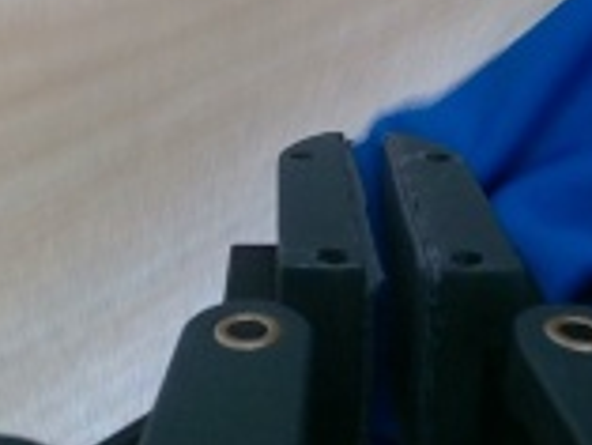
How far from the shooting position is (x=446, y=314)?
0.259ft

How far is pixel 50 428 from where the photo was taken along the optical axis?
0.11m

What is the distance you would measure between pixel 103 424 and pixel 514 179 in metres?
0.07

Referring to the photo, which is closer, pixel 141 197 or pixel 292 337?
pixel 292 337

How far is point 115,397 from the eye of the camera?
11.5 centimetres

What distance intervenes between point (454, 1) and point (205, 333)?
0.09m

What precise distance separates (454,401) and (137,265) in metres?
0.06

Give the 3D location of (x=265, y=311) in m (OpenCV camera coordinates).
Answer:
(-0.003, 0.008, 0.077)

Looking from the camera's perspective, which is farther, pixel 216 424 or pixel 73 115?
pixel 73 115

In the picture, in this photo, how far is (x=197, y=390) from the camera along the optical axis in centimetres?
6.7

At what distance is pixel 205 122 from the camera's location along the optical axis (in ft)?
0.44

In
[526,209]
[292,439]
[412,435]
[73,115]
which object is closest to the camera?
[292,439]

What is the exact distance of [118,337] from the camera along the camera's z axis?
0.12 m

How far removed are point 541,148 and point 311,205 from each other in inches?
1.71

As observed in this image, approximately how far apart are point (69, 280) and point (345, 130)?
47 mm

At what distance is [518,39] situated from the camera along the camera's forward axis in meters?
0.13

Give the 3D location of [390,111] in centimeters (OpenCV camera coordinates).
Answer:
(1.5, -1.8, 12.9)

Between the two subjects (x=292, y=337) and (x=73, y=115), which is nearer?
(x=292, y=337)

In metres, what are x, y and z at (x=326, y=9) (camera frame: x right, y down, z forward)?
(0.005, -0.038, 0.143)

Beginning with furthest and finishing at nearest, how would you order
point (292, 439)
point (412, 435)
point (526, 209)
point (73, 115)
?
point (73, 115) > point (526, 209) > point (412, 435) > point (292, 439)

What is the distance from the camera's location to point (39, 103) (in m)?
0.13

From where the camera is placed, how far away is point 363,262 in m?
0.08
